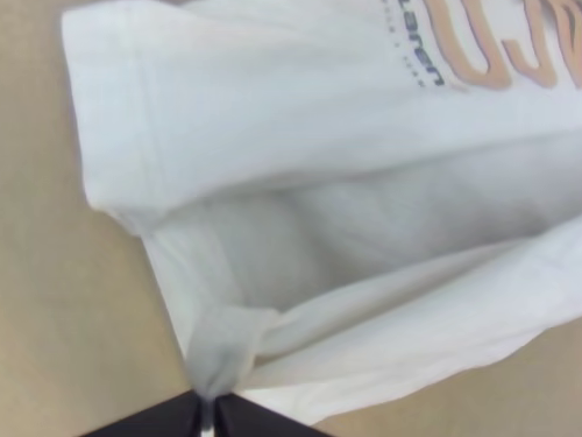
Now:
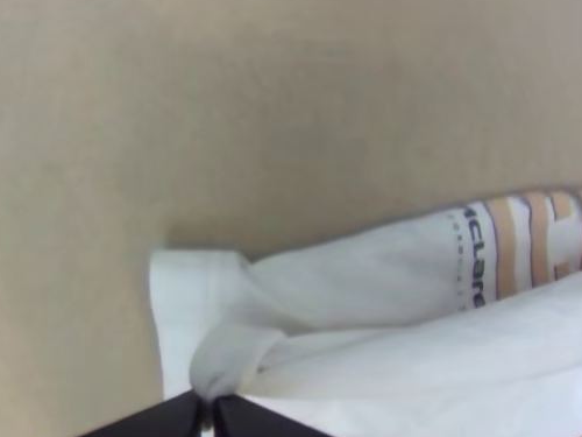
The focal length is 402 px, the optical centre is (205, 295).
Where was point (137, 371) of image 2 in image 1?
[63, 143]
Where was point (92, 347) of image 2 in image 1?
[18, 128]
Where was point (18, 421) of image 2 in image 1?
out of view
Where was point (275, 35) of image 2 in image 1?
out of view
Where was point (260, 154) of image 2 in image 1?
out of view
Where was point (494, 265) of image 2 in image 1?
[420, 16]
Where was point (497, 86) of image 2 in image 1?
out of view
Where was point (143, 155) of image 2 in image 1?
out of view
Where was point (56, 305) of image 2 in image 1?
out of view
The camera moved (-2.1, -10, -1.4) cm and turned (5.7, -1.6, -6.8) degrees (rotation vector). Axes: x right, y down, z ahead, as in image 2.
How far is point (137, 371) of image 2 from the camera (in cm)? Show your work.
In image 1: (63, 143)
Lens distortion: too large to triangulate
Depth by eye ≈ 19.7 cm
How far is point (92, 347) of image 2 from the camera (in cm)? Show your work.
In image 1: (18, 128)
Lens distortion: too large to triangulate
Depth by eye ≈ 19.3 cm
